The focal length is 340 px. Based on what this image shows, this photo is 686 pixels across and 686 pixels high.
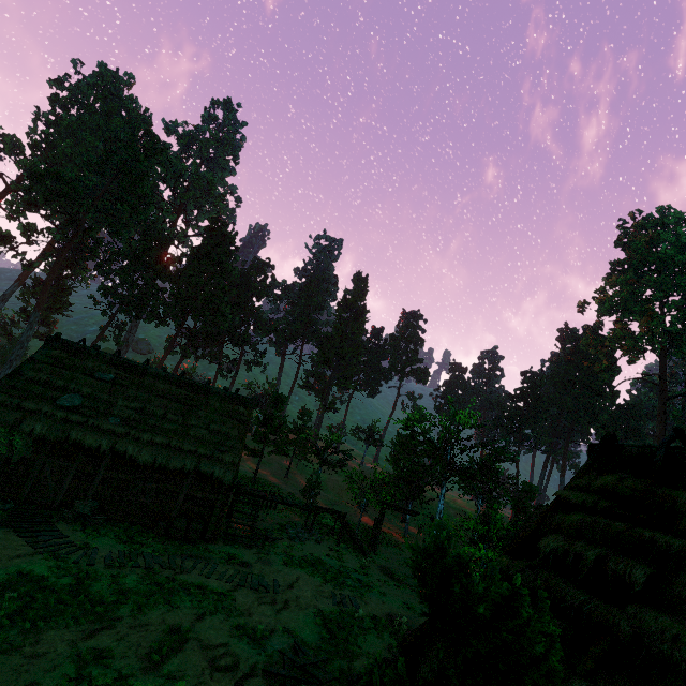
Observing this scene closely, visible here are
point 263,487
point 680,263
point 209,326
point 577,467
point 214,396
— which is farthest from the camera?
point 577,467

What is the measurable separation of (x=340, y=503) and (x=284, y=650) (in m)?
30.1

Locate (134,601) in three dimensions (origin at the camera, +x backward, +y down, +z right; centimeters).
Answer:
(-1088, 821, -661)

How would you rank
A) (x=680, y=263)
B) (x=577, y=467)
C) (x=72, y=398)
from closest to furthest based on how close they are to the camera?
(x=72, y=398) < (x=680, y=263) < (x=577, y=467)

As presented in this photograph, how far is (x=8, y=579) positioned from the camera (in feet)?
34.3

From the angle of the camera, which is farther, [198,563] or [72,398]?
[72,398]

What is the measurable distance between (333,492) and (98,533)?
32998 millimetres

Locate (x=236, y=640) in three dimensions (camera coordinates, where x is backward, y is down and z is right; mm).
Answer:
(-10406, 9024, -3236)

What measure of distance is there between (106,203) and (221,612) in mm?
46975

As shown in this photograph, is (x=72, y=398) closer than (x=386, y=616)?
No

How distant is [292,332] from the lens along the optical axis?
59.3m

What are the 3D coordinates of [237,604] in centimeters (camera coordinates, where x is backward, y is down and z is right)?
(-1253, 954, -386)

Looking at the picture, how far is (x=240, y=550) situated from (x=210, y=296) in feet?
115

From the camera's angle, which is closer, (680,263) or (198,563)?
(198,563)

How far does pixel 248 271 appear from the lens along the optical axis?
2260 inches

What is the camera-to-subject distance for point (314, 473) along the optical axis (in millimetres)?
29500

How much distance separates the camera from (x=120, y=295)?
4488cm

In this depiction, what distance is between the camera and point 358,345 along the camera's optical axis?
5925cm

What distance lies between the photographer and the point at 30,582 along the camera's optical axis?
1063 centimetres

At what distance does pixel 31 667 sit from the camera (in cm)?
793

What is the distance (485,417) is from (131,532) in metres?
64.7

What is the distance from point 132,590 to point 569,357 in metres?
68.9

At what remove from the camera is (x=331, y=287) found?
69875 millimetres
